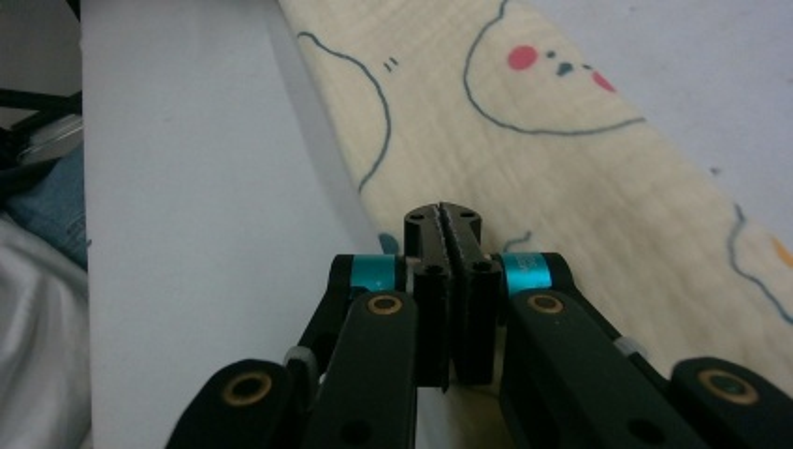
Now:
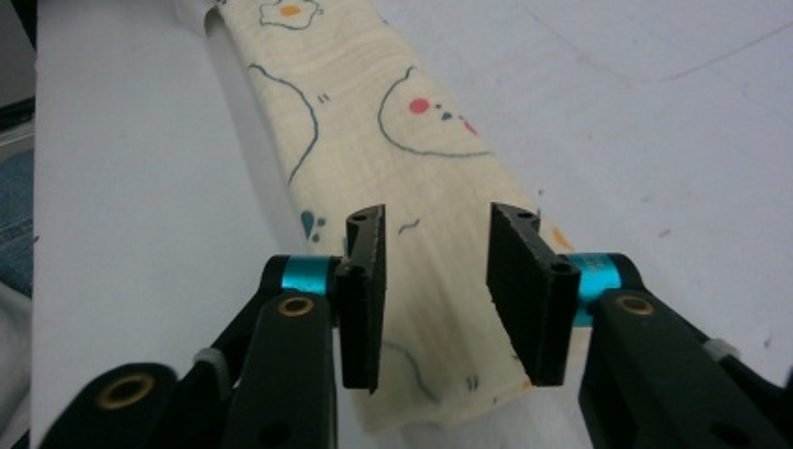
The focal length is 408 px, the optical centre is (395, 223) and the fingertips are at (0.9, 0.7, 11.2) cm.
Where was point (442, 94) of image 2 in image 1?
[555, 33]
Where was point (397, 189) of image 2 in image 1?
[494, 188]
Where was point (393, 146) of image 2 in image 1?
[488, 123]
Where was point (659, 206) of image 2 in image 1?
out of view
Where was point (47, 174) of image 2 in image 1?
[96, 169]
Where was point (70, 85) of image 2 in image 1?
[113, 64]
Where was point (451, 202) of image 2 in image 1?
[581, 206]
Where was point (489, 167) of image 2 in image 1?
[637, 146]
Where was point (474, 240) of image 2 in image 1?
[628, 257]
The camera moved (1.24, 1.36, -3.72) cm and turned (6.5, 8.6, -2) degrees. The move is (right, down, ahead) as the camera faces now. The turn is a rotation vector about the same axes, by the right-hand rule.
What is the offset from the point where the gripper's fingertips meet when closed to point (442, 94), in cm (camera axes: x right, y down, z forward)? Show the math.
In image 1: (555, 33)
Lens distortion: small
With the camera's turn undone = (555, 33) rotated by (-6.5, -8.6, 2) degrees = (488, 98)
Disparity in x = 488 - 442 = 46 px
Pixels from centre = 488 - 395 = 93 px
Depth = (focal length * move right - pixels from centre * move ahead) / disparity = (408 * 1.24 - 93 * (-3.72)) / 46 = (505.92 - (-345.96)) / 46 = 851.88 / 46 = 18.5 cm
Right of the camera = (x - centre x) * depth / focal length = (442 - 395) * 18.5 / 408 = 2.1 cm
Down from the camera = (y - centre y) * depth / focal length = (94 - 223) * 18.5 / 408 = -5.8 cm
From the fingertips = (right, down, depth) - fingertips = (2.1, -5.8, 18.5) - (0.9, 0.7, 11.2) = (1.2, -6.5, 7.3) cm
Would closing now pinch that exact spot? no
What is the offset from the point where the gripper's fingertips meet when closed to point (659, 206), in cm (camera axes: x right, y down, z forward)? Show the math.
In image 1: out of view, so can't triangulate
Depth ~ 14.7 cm
Right of the camera = (x - centre x) * depth / focal length = (659 - 395) * 14.7 / 408 = 9.5 cm
Down from the camera = (y - centre y) * depth / focal length = (206 - 223) * 14.7 / 408 = -0.6 cm
From the fingertips = (right, down, depth) - fingertips = (9.5, -0.6, 14.7) - (0.9, 0.7, 11.2) = (8.6, -1.3, 3.5) cm
Would closing now pinch that exact spot? no
